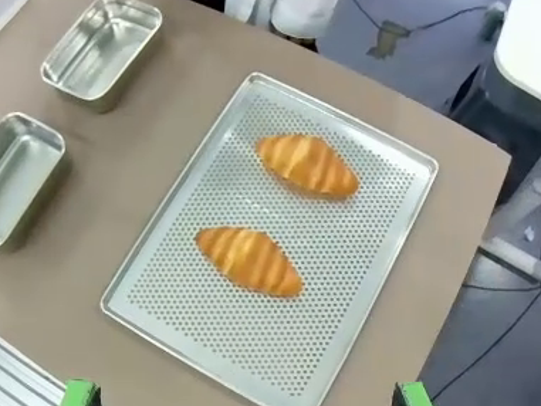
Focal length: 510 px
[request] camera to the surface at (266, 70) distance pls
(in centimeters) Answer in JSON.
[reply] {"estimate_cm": 76.6}
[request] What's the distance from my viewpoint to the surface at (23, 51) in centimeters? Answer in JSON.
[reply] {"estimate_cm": 78.2}
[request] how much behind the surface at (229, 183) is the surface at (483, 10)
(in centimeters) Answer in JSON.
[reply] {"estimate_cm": 124.0}
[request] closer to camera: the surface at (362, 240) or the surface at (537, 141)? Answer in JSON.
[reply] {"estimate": "surface at (362, 240)"}
